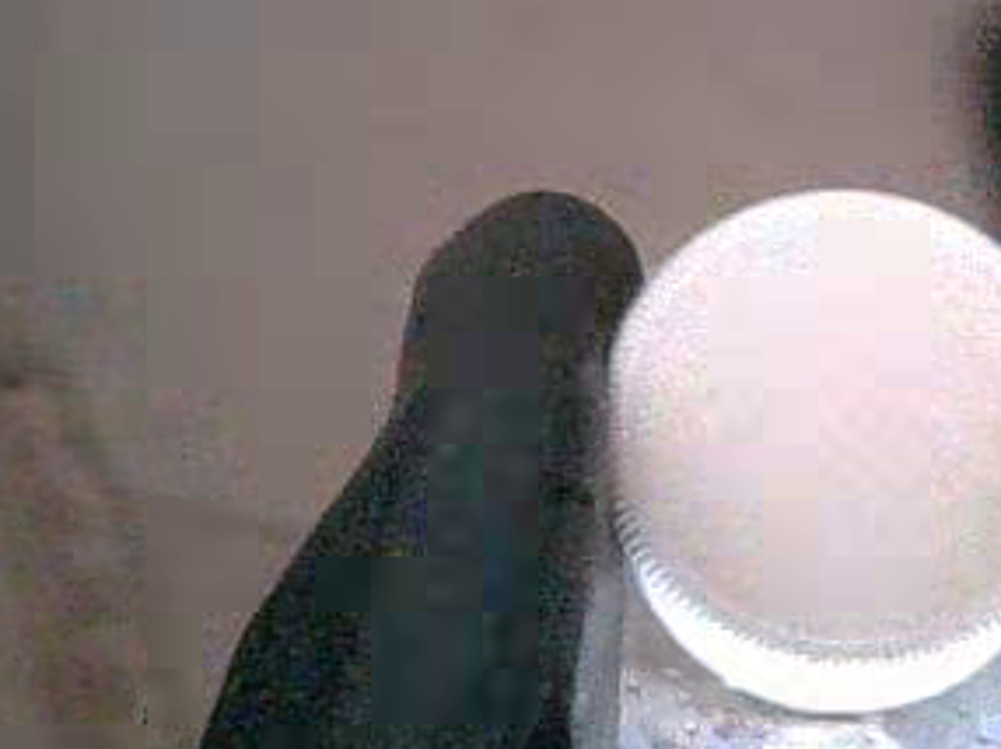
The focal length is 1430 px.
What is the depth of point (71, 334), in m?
0.69
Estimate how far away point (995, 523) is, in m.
0.08
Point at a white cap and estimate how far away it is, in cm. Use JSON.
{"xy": [852, 379], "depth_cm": 8.2}
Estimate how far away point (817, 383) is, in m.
0.08
